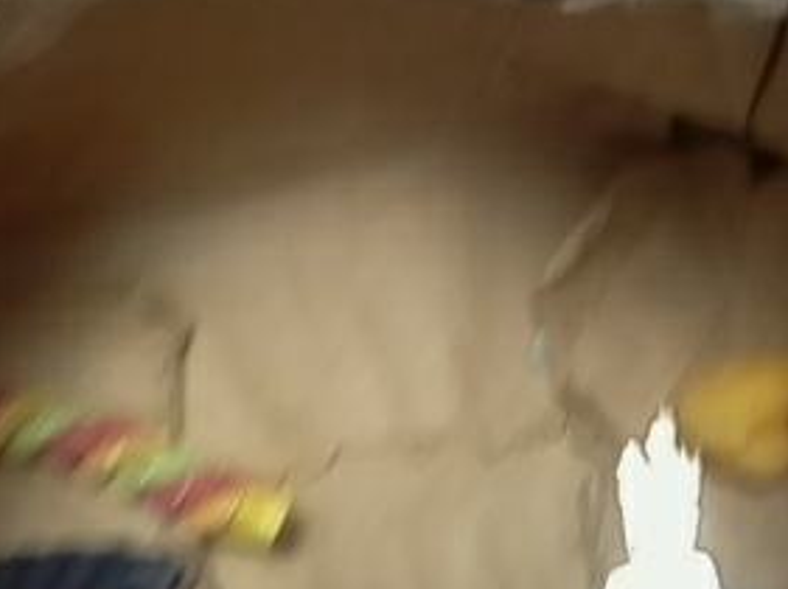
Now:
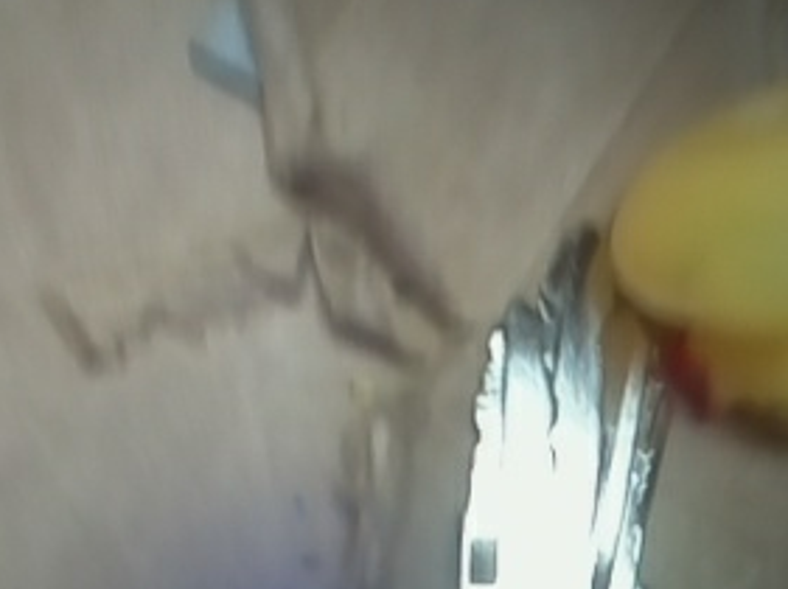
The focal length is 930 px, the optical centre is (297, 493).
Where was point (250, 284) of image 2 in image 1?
[544, 435]
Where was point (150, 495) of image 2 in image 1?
[510, 506]
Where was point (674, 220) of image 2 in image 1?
[694, 413]
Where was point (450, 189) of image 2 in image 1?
[617, 398]
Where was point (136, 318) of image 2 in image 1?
[504, 447]
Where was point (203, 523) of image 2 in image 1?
[528, 516]
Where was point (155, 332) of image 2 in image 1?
[510, 452]
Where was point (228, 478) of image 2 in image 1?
[537, 501]
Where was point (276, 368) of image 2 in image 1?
[554, 463]
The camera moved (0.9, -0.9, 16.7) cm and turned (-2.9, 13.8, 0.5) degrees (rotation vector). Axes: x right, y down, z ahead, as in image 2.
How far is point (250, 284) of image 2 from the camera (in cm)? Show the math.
Match in image 1: (544, 435)
Lens distortion: small
Without the rotation = (544, 435) rotated by (2.9, -13.8, -0.5) degrees = (314, 389)
Parallax in y = 389 - 284 = 105 px
Pixels from centre = 389 - 493 = -104 px
Depth = (focal length × move down - pixels from centre × move ahead) / parallax = (930 × (-0.9) - (-104) × 16.7) / 105 = (-837 - (-1736.8)) / 105 = 899.8 / 105 = 8.6 cm
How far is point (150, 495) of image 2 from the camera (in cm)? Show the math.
Match in image 1: (510, 506)
Lens distortion: small
Without the rotation = (510, 506) rotated by (2.9, -13.8, -0.5) degrees = (282, 458)
Parallax in x = 282 - 150 = 132 px
Pixels from centre = 282 - 297 = -15 px
Depth = (focal length × move right - pixels from centre × move ahead) / parallax = (930 × 0.9 - (-15) × 16.7) / 132 = (837 - (-250.5)) / 132 = 1087.5 / 132 = 8.2 cm
